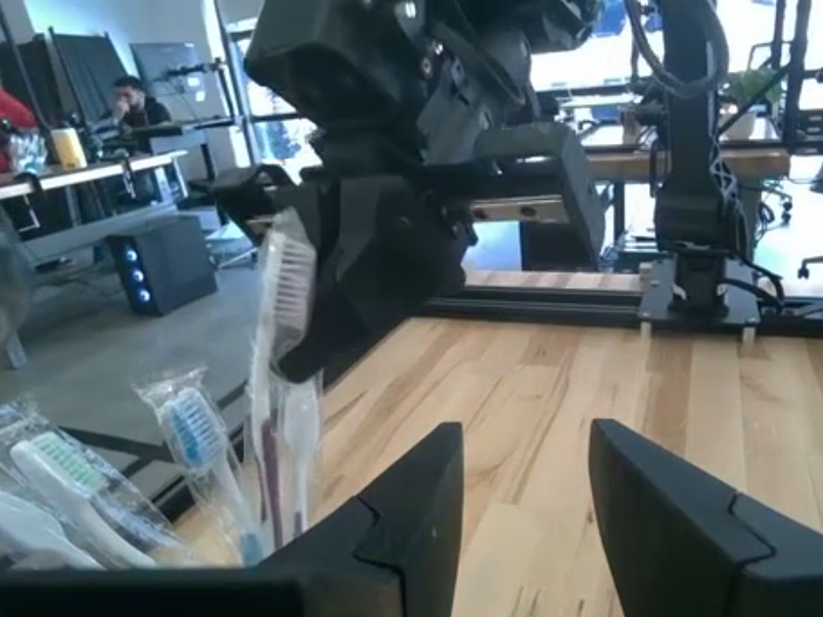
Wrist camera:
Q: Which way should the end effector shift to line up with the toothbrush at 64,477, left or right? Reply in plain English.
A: To bring the tool in line with the toothbrush at 64,477, nudge it left.
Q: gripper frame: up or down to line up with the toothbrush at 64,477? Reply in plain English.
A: To aim directly at the toothbrush at 64,477, the end effector must shift, in its own frame, down.
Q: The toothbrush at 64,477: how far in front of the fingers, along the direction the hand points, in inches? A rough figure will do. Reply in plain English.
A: In the pointing direction, the distance still to close between the jaws and the toothbrush at 64,477 is 3 in.
